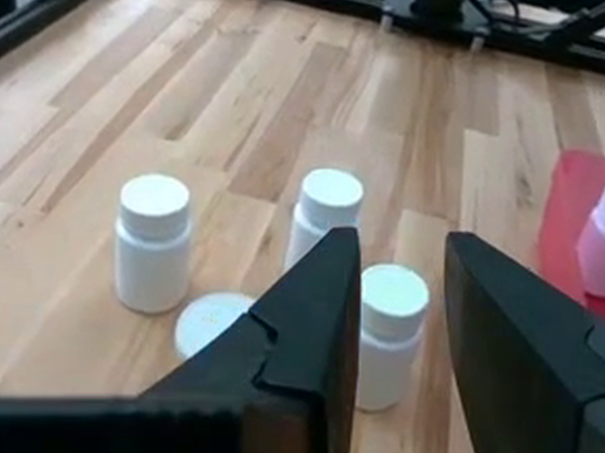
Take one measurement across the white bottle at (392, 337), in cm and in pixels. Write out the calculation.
Physical size ≈ 7.5 cm
Opposite edges: (389, 405), (396, 265)
Apparent size = sqrt((396 - 389)^2 + (405 - 265)^2) = 140 px
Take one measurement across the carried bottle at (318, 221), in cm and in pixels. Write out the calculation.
Physical size ≈ 3.4 cm
Opposite edges: (292, 216), (349, 227)
Apparent size = sqrt((349 - 292)^2 + (227 - 216)^2) = 58 px
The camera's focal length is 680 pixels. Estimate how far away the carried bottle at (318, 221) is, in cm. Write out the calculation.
Depth = focal length * physical size / apparent size = 680 * 3.4 / 58 = 39.9 cm
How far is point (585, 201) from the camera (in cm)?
48.5
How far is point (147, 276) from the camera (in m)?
0.365
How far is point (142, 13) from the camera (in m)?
0.707
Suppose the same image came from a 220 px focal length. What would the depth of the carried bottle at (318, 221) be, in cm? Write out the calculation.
Depth = focal length * physical size / apparent size = 220 * 3.4 / 58 = 12.9 cm
